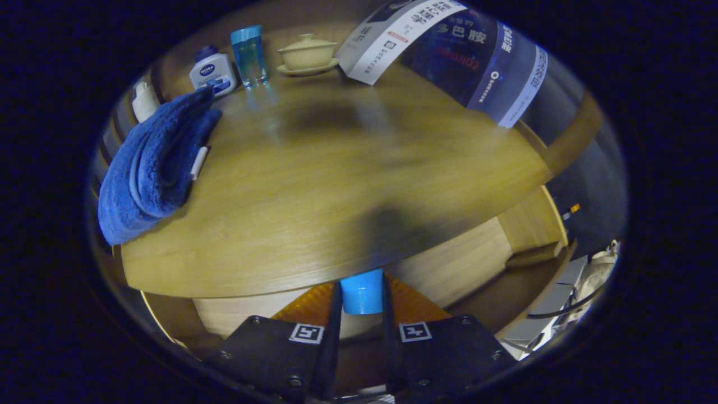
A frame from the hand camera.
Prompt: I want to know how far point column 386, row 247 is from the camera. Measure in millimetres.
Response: 91 millimetres.

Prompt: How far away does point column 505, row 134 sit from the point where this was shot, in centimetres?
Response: 15.2 centimetres.

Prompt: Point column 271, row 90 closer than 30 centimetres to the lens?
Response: Yes.

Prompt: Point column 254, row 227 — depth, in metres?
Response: 0.089 metres.

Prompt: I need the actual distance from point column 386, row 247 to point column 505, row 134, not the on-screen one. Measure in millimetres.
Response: 211 millimetres.

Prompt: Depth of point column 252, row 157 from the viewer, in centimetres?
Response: 11.0 centimetres.

